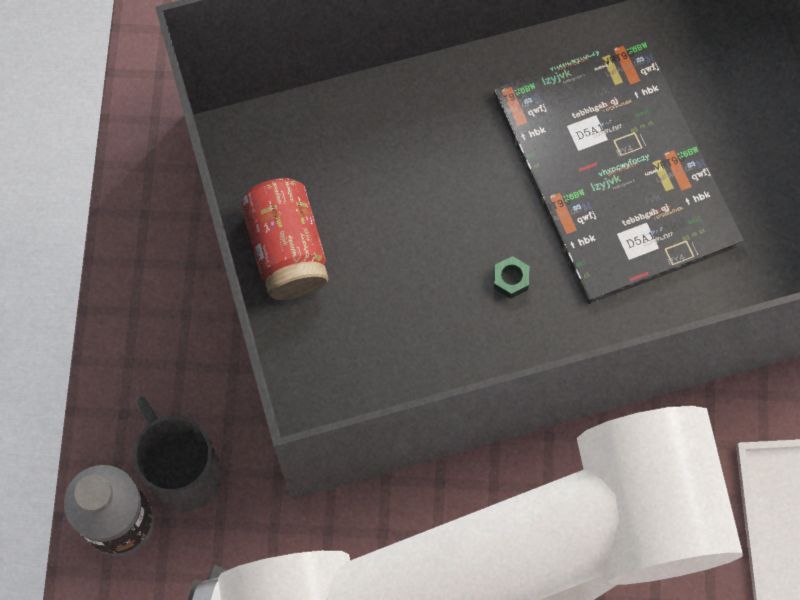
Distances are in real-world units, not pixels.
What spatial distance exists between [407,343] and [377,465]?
13.4cm

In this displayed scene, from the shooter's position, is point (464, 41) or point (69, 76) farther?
point (69, 76)

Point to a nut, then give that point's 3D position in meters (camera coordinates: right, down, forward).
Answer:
(516, 267), at (0.110, -0.031, 1.571)

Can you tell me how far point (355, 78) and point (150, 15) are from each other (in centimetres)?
21.8

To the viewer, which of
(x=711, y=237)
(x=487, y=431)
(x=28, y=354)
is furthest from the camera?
(x=28, y=354)

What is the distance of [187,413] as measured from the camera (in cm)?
154.4

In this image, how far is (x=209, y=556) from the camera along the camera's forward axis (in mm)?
1504

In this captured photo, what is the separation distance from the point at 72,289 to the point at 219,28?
969 millimetres

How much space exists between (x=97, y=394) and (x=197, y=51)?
1.083 ft

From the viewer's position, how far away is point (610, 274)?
156.6cm

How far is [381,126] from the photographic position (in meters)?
1.63

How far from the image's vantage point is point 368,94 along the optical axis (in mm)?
1639

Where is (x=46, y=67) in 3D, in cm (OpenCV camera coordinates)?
(-52.6, -34.6, 248.1)

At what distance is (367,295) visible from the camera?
1575 millimetres

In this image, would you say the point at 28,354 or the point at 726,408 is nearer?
the point at 726,408

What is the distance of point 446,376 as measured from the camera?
1551 mm

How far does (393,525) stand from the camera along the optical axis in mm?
1512

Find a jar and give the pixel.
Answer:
(284,238)

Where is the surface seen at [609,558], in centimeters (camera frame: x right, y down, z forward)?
(12.5, 15.5, 99.9)
